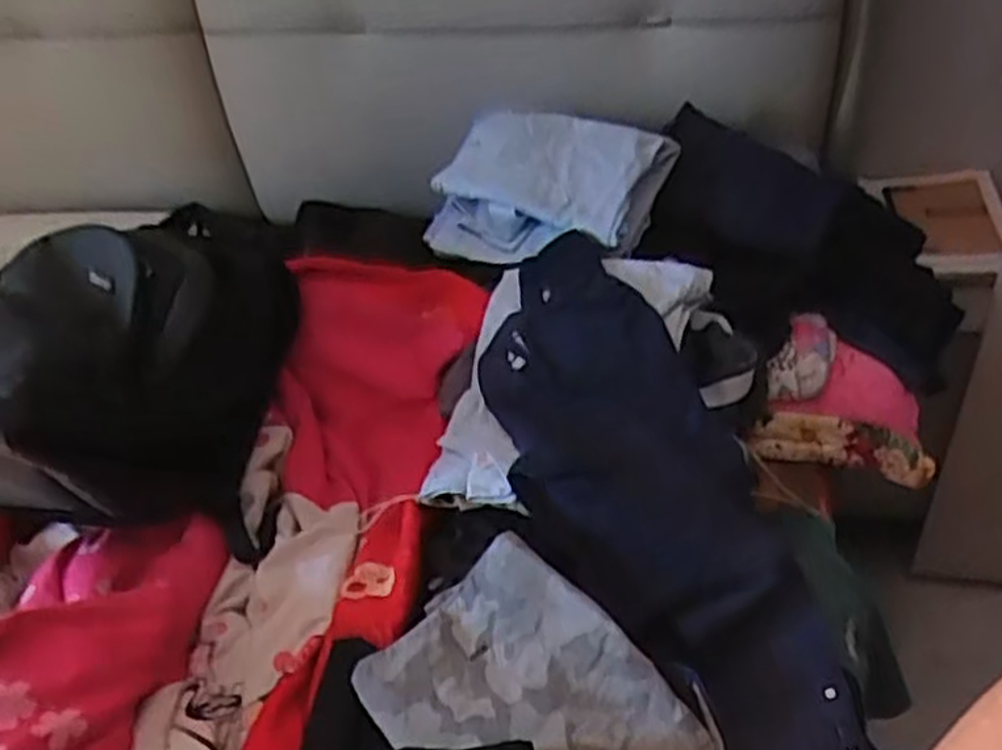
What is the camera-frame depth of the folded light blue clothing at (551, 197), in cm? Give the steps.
Edges: (430, 180), (651, 208)
True size across the line of sight ≈ 28.2 cm
Apparent size = √((651 − 430)² + (208 − 180)²) = 223 px
Focal length ≈ 920 px
Depth = focal length × true size ÷ apparent size = 920 × 28.2 ÷ 223 = 116.3 cm
